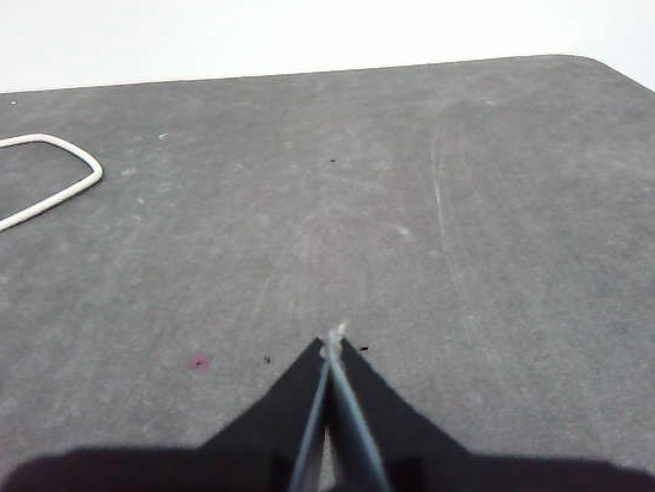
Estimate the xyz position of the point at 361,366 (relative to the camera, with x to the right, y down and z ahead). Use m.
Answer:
(0.007, 0.025, 0.112)

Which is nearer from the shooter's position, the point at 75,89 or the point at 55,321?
the point at 55,321

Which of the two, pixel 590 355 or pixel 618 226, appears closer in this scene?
pixel 590 355

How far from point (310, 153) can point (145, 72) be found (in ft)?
1.09

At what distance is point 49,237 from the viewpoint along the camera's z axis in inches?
16.36

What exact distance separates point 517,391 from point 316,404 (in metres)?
0.20

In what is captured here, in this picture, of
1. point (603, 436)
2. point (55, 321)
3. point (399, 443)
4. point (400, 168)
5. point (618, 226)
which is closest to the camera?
point (399, 443)

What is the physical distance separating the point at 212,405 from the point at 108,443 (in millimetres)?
50

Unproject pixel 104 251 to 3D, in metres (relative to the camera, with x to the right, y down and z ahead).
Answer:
(-0.162, 0.004, 0.396)

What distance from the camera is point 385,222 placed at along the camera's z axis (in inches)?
15.98

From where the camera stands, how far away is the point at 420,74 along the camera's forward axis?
69.6cm

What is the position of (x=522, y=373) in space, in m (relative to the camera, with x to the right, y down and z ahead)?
(0.101, 0.066, 0.278)

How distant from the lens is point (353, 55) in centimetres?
72.7

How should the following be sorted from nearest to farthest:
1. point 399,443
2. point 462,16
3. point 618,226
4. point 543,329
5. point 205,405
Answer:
point 399,443, point 205,405, point 543,329, point 618,226, point 462,16

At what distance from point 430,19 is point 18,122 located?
1.710 ft

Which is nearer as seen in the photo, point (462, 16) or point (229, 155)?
point (229, 155)

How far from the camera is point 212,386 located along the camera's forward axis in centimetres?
28.5

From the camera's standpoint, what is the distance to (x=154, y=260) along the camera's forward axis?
38.4 cm

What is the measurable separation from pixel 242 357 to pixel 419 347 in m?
0.10

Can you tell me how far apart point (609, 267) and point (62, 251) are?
0.38 m

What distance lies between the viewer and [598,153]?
48.1cm

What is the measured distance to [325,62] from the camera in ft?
2.39

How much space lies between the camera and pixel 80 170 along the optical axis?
50.9cm
